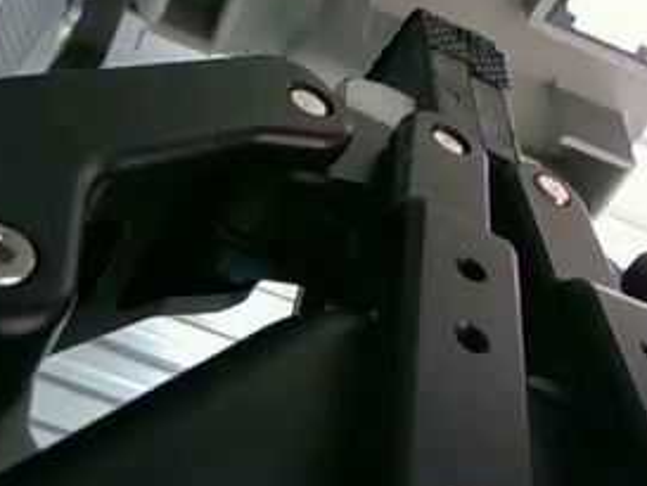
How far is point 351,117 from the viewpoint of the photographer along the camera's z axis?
11.8 centimetres

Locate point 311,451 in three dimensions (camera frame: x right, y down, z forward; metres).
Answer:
(-0.001, 0.016, 0.078)

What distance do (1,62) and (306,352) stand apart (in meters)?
0.206

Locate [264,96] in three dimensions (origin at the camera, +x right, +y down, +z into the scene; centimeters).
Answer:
(-0.7, -1.7, 11.1)

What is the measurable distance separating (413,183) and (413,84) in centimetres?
4.6

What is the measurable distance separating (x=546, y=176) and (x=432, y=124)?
21 millimetres

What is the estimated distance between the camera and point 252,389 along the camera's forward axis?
8.1 centimetres

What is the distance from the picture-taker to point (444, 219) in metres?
0.100

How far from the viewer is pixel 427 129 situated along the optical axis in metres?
0.121

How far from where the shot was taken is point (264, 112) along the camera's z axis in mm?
108

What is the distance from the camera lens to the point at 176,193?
0.102 m

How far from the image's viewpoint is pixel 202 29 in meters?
0.346

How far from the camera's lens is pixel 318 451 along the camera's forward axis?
7.9cm

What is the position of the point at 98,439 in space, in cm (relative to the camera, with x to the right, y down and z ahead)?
(-1.6, 1.4, 7.2)

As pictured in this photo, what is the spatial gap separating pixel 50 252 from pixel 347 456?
0.096ft

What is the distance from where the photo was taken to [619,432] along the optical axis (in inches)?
3.46

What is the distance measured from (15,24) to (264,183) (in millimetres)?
177
